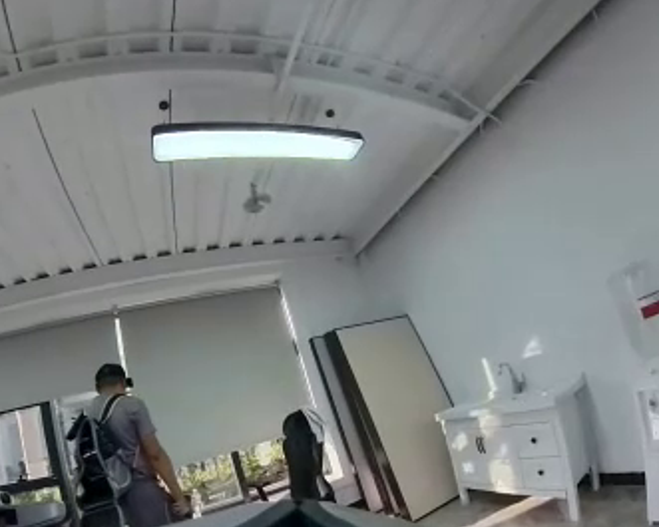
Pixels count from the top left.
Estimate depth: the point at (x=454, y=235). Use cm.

270.4

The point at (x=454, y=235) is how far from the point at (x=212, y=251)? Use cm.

234.4

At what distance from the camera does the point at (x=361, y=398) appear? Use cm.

244.3

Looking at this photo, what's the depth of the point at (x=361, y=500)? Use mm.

2299

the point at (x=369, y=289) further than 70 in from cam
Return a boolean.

true

